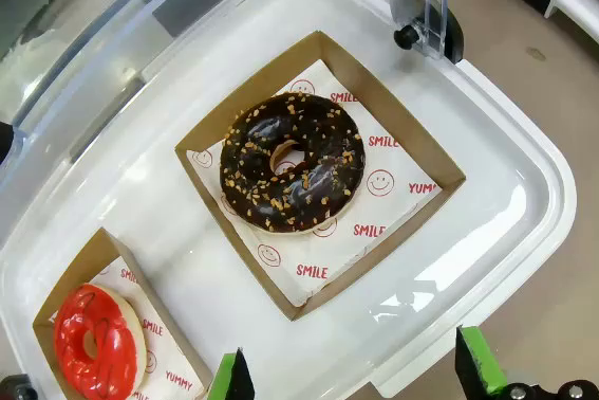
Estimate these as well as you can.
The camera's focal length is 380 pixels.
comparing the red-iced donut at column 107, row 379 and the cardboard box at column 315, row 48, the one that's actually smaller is the red-iced donut.
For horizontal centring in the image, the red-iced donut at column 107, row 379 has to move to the right.
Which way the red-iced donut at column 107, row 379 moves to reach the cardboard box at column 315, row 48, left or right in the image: right.
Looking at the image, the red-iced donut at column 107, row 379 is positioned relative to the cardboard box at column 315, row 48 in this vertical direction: down.
